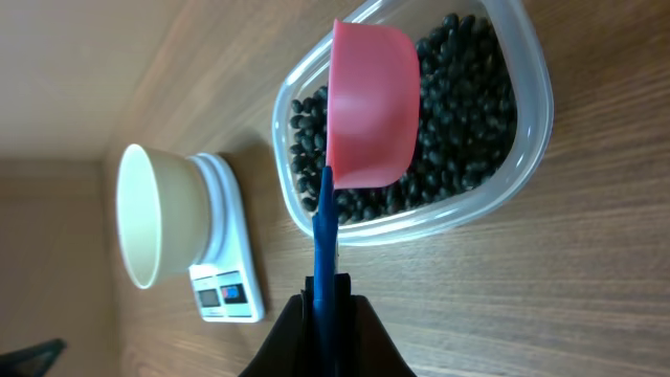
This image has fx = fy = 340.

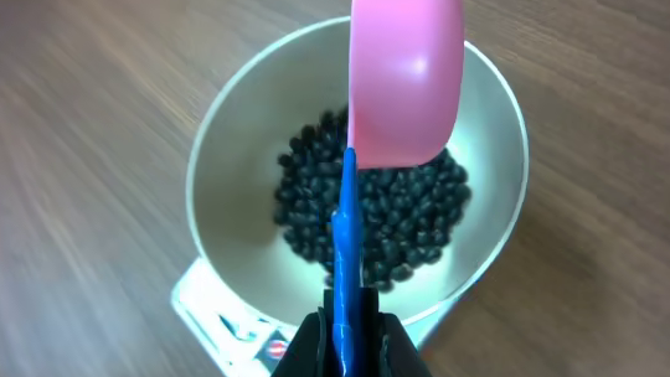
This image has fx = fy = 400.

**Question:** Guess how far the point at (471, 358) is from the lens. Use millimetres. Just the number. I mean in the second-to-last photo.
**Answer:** 219

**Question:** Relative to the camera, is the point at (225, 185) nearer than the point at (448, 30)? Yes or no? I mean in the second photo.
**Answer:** No

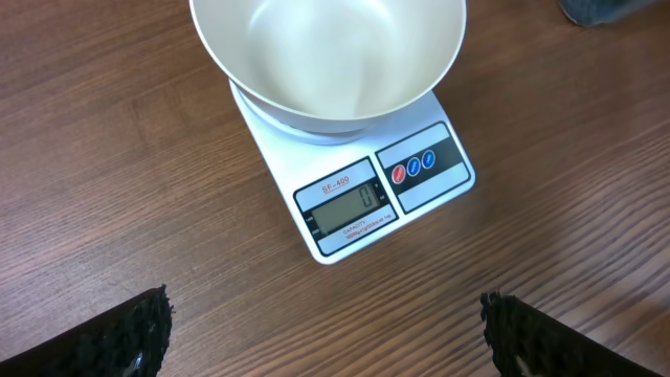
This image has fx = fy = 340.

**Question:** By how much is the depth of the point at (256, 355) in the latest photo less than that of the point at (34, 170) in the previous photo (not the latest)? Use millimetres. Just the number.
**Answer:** 155

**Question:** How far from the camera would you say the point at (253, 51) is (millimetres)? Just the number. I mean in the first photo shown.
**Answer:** 386

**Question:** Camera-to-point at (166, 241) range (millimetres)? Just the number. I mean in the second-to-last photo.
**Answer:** 331

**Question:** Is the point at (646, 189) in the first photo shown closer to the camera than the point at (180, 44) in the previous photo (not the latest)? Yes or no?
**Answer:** Yes

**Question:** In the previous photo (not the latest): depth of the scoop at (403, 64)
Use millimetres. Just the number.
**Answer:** 116

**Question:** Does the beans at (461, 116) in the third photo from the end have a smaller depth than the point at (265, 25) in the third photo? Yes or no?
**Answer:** Yes

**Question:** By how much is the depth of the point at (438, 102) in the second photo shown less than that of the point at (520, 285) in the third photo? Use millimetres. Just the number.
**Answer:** 168

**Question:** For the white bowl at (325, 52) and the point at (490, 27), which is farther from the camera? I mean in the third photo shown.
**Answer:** point at (490, 27)

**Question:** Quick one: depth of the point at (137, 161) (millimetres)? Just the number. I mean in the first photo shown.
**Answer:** 420

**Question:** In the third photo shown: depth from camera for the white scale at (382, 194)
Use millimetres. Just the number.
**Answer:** 268

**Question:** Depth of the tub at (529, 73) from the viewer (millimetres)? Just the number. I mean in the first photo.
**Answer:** 125

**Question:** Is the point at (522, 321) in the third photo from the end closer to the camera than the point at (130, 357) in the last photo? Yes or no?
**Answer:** No

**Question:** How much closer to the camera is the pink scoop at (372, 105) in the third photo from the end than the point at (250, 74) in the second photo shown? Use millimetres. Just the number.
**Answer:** 106

